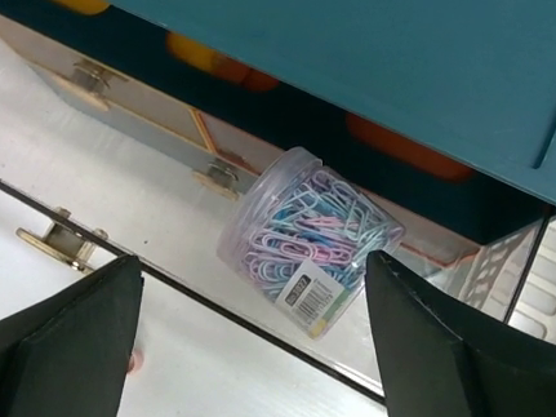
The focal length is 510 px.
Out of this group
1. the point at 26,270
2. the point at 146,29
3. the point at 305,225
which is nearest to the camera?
the point at 305,225

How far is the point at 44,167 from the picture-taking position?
1.405 ft

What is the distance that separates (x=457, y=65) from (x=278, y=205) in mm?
85

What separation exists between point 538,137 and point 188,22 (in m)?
0.132

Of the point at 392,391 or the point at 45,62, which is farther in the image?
the point at 45,62

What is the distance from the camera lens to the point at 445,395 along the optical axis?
0.081m

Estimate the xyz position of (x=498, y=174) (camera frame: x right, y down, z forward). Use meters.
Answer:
(0.074, -0.011, 0.172)

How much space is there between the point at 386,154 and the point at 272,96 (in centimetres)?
6.5

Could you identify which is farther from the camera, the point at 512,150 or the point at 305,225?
the point at 305,225

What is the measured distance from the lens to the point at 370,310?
141 millimetres

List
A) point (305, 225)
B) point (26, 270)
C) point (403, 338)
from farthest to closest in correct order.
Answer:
point (26, 270)
point (305, 225)
point (403, 338)

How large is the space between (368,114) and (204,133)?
14.7 centimetres

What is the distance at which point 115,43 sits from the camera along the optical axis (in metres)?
0.276

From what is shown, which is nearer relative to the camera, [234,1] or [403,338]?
[403,338]

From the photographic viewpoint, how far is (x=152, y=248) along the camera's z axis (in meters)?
0.407

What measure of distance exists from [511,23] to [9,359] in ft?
0.626

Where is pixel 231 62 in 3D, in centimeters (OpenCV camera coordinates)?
(-2.5, -7.8, 27.0)

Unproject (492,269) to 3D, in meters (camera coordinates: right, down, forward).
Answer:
(0.132, 0.037, 0.315)

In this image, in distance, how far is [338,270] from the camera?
0.201 m

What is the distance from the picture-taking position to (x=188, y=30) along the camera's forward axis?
18.9 cm

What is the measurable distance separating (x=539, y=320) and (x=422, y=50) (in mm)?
276

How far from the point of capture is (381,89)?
18.1cm

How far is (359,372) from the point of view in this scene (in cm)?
37.7
